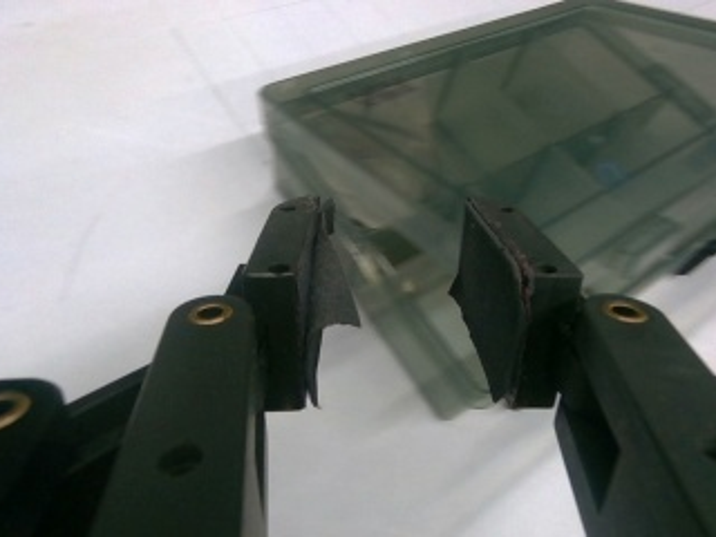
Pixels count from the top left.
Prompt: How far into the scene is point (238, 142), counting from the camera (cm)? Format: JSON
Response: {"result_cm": 22.7}

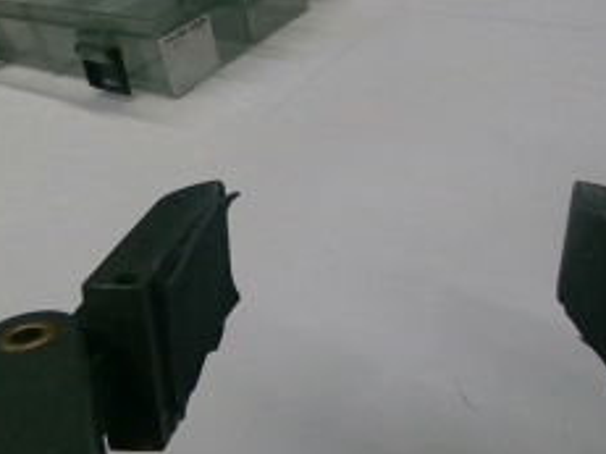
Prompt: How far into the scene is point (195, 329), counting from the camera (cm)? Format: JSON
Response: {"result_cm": 8.4}

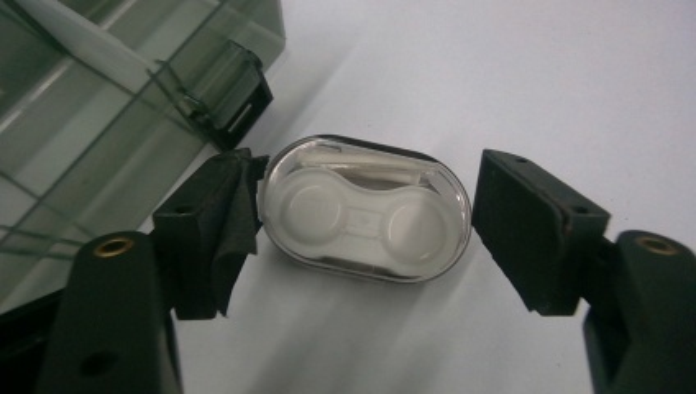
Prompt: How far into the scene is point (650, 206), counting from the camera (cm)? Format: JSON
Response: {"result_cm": 13.1}

